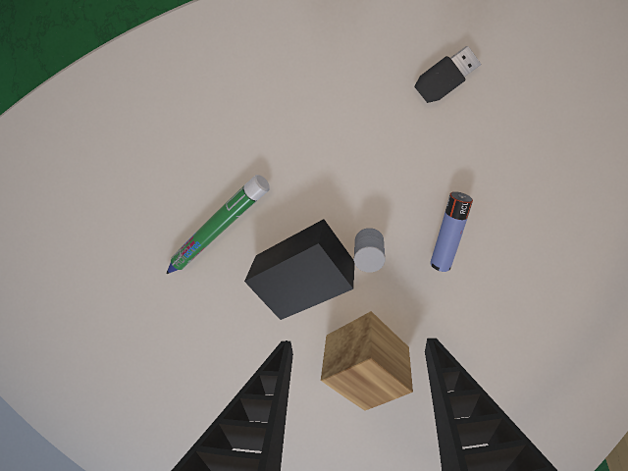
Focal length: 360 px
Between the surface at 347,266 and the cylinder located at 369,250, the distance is 2 cm.
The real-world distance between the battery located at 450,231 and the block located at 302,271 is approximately 9 cm.
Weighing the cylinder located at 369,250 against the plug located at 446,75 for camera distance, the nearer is the plug.
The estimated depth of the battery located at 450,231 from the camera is 20 cm.
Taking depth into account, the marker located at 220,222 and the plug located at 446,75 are 16 cm apart.
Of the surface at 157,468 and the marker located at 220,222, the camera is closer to the marker located at 220,222.
